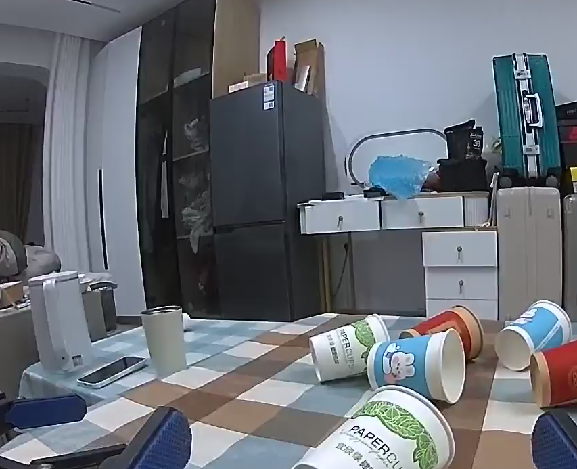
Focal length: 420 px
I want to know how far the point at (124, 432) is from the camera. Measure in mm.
About 357 mm
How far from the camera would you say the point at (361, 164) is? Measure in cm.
About 242.9 cm
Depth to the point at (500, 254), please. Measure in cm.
About 166.7 cm
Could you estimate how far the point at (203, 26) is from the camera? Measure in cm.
About 258.8 cm
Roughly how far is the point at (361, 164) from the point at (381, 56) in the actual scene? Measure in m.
About 0.726 m
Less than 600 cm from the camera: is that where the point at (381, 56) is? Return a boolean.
True
